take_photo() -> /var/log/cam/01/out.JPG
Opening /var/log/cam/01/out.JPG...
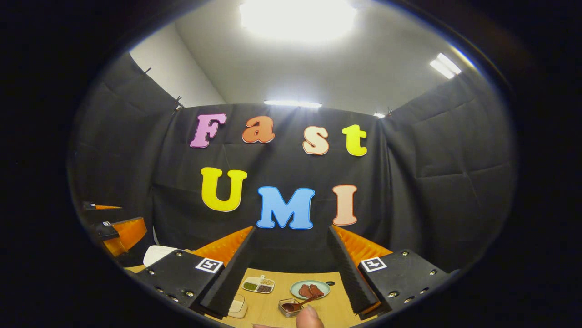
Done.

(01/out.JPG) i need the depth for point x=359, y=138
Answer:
Looks like 39.7 inches.
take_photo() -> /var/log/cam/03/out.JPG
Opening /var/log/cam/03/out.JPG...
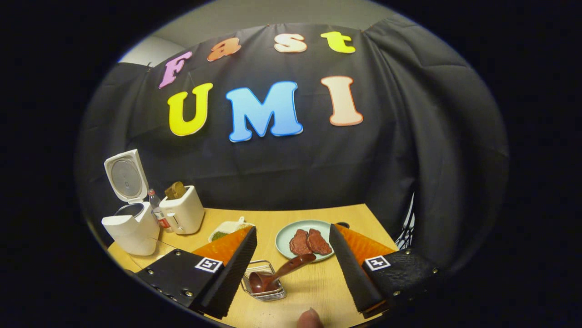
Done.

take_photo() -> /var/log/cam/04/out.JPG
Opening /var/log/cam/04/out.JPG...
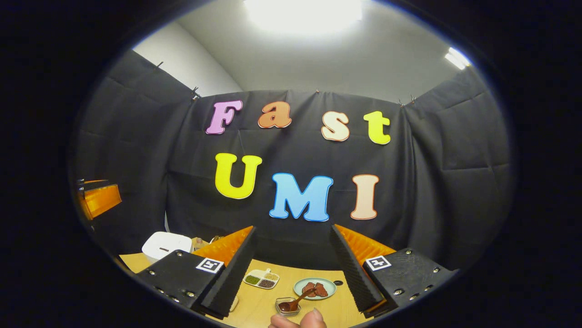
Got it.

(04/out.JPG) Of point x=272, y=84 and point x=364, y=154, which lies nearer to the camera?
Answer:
That's point x=364, y=154.
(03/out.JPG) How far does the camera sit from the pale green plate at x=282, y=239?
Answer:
Its depth is about 16.4 inches.
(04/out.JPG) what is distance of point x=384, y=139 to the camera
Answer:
Approximately 32.0 inches.
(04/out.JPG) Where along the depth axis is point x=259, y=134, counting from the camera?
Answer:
Around 36.1 inches.
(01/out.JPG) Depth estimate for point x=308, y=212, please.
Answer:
I'd estimate 34.1 inches.
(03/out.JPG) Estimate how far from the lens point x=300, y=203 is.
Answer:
That's 28.0 inches.
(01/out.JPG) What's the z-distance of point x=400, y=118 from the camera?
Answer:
It's roughly 31.1 inches from the lens.
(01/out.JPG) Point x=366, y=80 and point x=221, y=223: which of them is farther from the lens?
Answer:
Point x=366, y=80 lies farther out.
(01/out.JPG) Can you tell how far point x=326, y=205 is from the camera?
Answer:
Looks like 34.5 inches.
